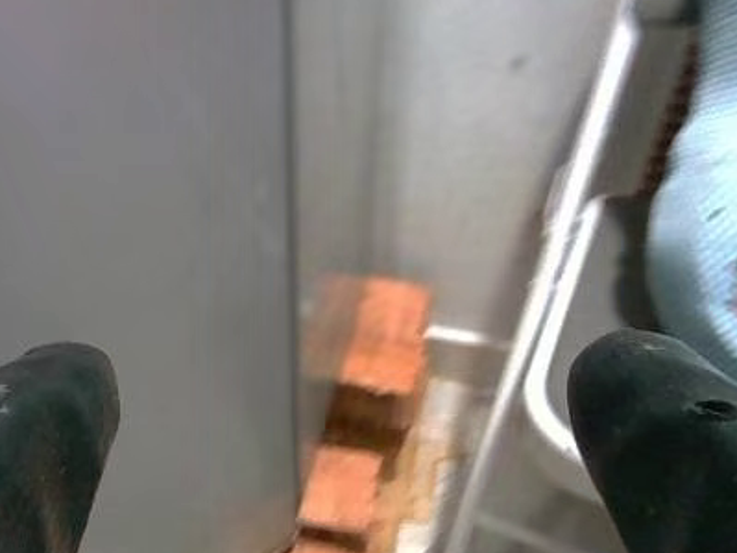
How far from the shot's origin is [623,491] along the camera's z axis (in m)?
0.089

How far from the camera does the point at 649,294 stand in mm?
634

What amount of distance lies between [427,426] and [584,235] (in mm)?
426

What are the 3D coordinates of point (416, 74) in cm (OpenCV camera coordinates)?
(5.0, -22.0, 85.8)

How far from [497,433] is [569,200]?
0.225 meters

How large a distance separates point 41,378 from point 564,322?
0.570 meters

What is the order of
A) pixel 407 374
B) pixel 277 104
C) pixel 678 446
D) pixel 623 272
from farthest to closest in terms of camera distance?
pixel 407 374 > pixel 623 272 > pixel 277 104 > pixel 678 446

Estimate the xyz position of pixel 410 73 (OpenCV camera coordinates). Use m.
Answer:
(0.044, -0.222, 0.858)

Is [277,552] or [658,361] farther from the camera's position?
[277,552]

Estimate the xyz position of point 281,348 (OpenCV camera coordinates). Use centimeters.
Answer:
(-6.0, 5.0, 50.9)

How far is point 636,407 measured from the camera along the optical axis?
3.48 inches

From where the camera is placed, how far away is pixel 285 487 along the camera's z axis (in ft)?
2.011

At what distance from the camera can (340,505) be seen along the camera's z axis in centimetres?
72.0

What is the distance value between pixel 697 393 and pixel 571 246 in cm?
62.8

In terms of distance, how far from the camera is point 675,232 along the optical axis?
1.814ft

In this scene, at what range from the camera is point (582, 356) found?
0.351ft

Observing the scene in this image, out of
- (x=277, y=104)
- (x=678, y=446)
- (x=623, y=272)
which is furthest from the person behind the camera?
(x=623, y=272)

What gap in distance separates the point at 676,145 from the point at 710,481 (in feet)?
1.841

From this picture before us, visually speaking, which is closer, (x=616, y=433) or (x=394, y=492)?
(x=616, y=433)

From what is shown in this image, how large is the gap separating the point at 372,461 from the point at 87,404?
708 millimetres

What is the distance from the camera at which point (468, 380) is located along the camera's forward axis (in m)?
1.085

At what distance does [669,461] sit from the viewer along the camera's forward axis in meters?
0.080

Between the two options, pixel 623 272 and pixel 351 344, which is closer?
pixel 623 272
